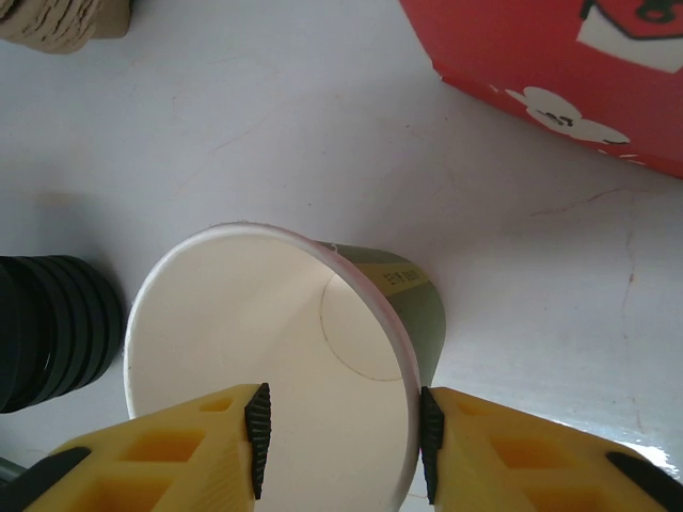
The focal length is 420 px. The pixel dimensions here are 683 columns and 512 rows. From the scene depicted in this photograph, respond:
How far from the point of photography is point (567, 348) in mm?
173

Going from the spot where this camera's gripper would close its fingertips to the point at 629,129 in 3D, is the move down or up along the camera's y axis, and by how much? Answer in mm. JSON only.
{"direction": "up", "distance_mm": 67}

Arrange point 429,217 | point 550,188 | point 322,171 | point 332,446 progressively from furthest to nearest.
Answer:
1. point 322,171
2. point 429,217
3. point 550,188
4. point 332,446

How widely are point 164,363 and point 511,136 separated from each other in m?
0.16

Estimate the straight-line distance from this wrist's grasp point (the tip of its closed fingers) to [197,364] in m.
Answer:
0.07

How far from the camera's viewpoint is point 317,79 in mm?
210

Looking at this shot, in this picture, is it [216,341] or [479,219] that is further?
[479,219]

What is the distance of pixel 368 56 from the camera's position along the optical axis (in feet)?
0.65

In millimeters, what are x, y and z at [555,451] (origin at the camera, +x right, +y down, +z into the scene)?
(34, 31, 66)

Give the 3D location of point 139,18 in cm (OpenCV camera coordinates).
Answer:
(-12.3, -14.6, 25.6)

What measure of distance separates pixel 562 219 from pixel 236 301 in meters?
0.13

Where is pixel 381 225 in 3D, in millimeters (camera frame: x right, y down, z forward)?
(20, -15, 202)

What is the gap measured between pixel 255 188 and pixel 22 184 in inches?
8.30

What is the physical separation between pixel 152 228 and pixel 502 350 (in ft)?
0.70

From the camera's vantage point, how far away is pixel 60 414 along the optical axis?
0.31 metres

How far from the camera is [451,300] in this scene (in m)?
0.19

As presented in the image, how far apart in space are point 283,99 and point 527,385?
18.1cm

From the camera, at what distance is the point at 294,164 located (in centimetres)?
21.9

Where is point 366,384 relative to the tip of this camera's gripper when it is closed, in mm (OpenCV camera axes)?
(11, 27, 103)

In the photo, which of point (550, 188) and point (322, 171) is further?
point (322, 171)

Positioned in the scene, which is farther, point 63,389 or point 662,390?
point 63,389

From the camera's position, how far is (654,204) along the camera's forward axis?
157mm

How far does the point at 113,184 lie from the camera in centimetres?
27.3

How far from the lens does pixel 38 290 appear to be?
226 mm

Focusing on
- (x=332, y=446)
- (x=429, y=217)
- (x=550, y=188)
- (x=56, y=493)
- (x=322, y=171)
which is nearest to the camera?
(x=56, y=493)

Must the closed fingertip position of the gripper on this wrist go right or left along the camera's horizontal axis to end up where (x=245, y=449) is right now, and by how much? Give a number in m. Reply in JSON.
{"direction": "left", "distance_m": 0.018}
